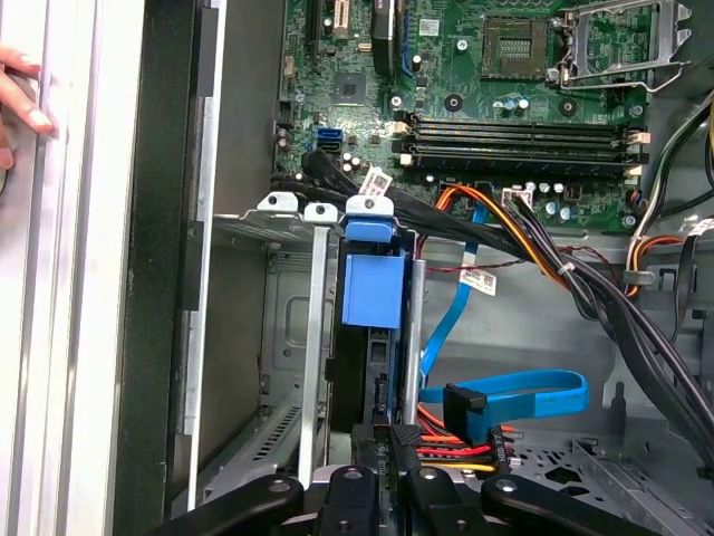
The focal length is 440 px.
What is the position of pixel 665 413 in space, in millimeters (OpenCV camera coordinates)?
(134, 60, 188)

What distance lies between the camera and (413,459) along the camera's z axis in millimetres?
129

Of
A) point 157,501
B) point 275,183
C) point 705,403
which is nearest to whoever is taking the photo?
point 157,501

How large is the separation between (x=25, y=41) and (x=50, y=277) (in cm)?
19.0

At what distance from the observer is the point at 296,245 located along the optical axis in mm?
316

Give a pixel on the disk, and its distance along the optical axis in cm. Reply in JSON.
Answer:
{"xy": [370, 293], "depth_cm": 16.3}

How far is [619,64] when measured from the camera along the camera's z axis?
0.287m

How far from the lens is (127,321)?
15.4 cm

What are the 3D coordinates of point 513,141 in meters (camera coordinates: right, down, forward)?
(0.104, -0.087, 0.287)

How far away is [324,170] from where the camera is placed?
0.253m

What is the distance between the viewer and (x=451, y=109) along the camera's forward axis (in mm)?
300

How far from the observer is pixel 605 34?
0.956 ft

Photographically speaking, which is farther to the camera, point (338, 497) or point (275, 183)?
point (275, 183)

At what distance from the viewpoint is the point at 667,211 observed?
293mm

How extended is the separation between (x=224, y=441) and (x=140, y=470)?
0.079m

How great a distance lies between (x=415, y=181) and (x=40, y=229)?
29.6 centimetres

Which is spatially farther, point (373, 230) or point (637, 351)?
point (637, 351)

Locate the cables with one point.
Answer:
(508, 403)

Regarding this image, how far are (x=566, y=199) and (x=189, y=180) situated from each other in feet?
0.779

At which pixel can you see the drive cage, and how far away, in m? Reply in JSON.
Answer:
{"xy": [292, 336], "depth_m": 0.321}
